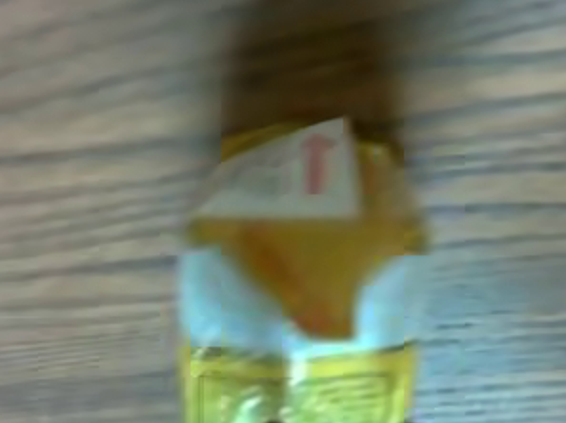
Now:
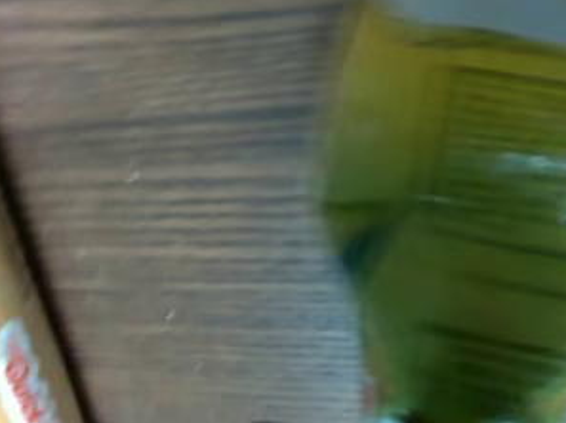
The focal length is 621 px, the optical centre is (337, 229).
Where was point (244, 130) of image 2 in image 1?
[125, 386]
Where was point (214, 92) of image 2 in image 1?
[100, 364]
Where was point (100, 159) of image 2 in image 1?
[16, 411]
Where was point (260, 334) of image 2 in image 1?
out of view
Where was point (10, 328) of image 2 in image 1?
out of view
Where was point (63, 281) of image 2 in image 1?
out of view
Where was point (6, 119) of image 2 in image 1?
out of view
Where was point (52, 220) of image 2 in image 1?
out of view
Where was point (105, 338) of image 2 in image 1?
out of view
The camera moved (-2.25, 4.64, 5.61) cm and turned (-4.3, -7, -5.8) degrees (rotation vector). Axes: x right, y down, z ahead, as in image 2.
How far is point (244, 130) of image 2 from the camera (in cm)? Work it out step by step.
In image 1: (125, 386)
Lens distortion: small
Corrected for the turn = (125, 386) rotated by (4.3, 7, 5.8) degrees = (197, 316)
Parallax in y = 316 - 130 = 186 px
Pixels from centre = 316 - 229 = 87 px
Depth = (focal length * move down - pixels from centre * move ahead) / parallax = (621 * 4.64 - 87 * 5.61) / 186 = (2881.44 - 488.07) / 186 = 2393.37 / 186 = 12.9 cm
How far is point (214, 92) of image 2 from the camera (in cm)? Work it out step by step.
In image 1: (100, 364)
Lens distortion: small
Corrected for the turn = (100, 364) rotated by (4.3, 7, 5.8) degrees = (176, 292)
Parallax in y = 292 - 92 = 200 px
Pixels from centre = 292 - 229 = 63 px
Depth = (focal length * move down - pixels from centre * move ahead) / parallax = (621 * 4.64 - 63 * 5.61) / 200 = (2881.44 - 353.43) / 200 = 2528.01 / 200 = 12.6 cm
